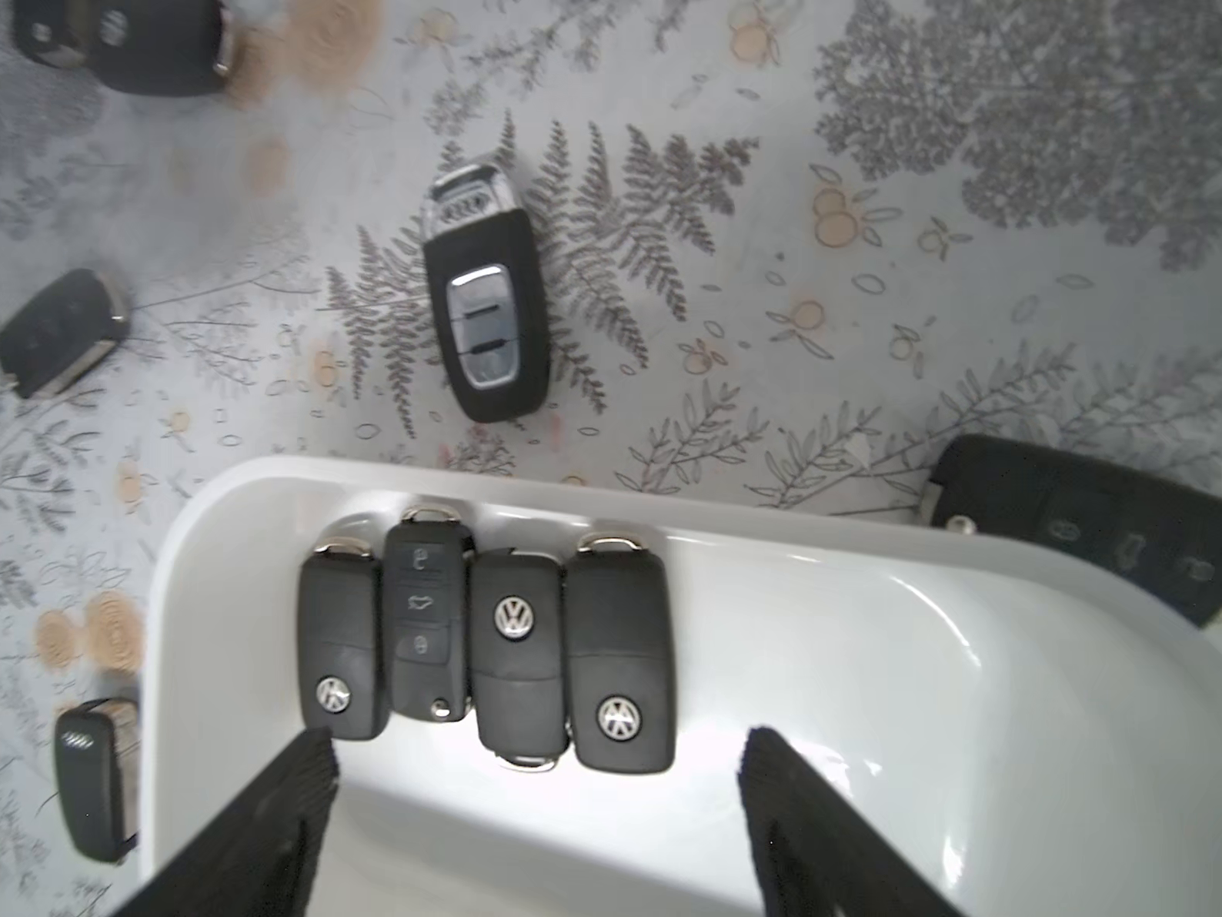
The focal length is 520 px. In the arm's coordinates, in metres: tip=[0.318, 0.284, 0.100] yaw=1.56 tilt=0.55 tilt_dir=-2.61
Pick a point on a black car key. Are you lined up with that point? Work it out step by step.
Black car key: pixel (617, 614)
Spot straight below the gripper: (602, 642)
Error right in the picture: about 0.005 m
Error up in the picture: about 0.009 m
Picture right, in the arm's axes = (cos(yaw), sin(yaw)) = (cos(1.56), sin(1.56)) = (0.011, 1.000)
Picture up, in the arm's axes = (-sin(yaw), cos(yaw)) = (-1.000, 0.011)
Move = error right * picture right + error up * picture up = 0.005 * (0.011, 1.000) + 0.009 * (-1.000, 0.011) = (-0.009, 0.005) m
Target = tip + move = (0.318, 0.284) + (-0.009, 0.005) = (0.309, 0.289) m
Length of the move = sqrt((-0.009)^2 + 0.005^2) = 0.010 m
Lined up (within 0.02 m)? 0.010 < 0.02, so yes
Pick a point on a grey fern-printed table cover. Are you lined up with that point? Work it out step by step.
Grey fern-printed table cover: pixel (889, 225)
Spot straight below the gripper: (602, 642)
Error right in the picture: about 0.080 m
Error up in the picture: about 0.116 m
Picture right, in the arm's axes = (cos(yaw), sin(yaw)) = (cos(1.56), sin(1.56)) = (0.011, 1.000)
Picture up, in the arm's axes = (-sin(yaw), cos(yaw)) = (-1.000, 0.011)
Move = error right * picture right + error up * picture up = 0.080 * (0.011, 1.000) + 0.116 * (-1.000, 0.011) = (-0.115, 0.081) m
Target = tip + move = (0.318, 0.284) + (-0.115, 0.081) = (0.203, 0.365) m
Length of the move = sqrt((-0.115)^2 + 0.081^2) = 0.141 m
Lined up (within 0.02 m)? 0.141 >= 0.02, so no
